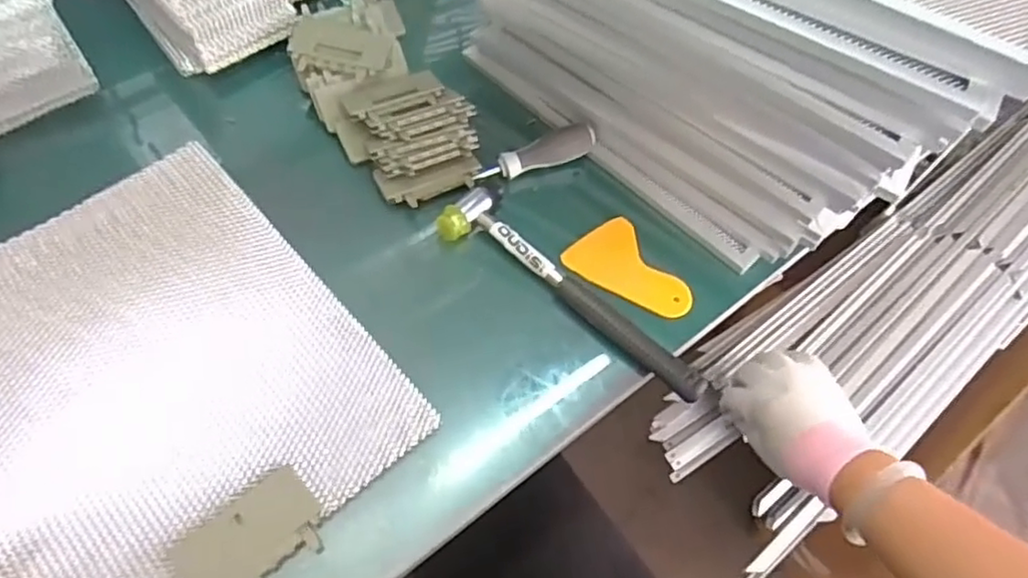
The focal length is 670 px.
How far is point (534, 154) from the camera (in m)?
0.57
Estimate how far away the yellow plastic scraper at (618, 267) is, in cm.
55.4
